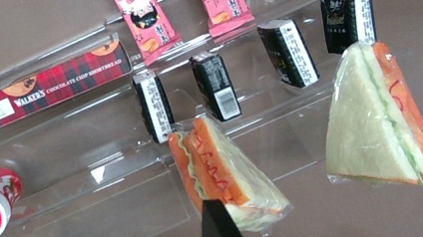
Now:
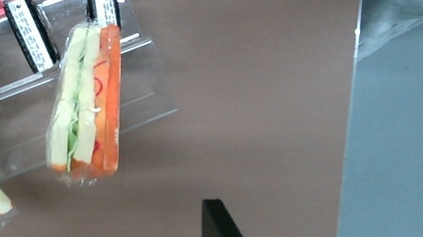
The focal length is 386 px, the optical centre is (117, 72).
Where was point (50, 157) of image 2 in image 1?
[400, 173]
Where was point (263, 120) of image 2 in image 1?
out of view
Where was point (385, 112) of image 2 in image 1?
out of view
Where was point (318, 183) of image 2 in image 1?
out of view
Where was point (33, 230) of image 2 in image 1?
hidden
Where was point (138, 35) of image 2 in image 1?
hidden
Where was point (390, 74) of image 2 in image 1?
out of view
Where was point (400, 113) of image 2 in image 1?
out of view
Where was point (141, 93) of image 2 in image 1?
hidden
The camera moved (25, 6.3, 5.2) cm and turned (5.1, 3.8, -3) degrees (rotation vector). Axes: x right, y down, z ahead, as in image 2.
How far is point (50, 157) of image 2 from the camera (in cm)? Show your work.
In image 1: (400, 173)
Lens distortion: too large to triangulate
Estimated depth ~ 26.3 cm
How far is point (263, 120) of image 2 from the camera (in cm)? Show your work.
In image 1: out of view, so can't triangulate
Estimated depth ~ 53.9 cm
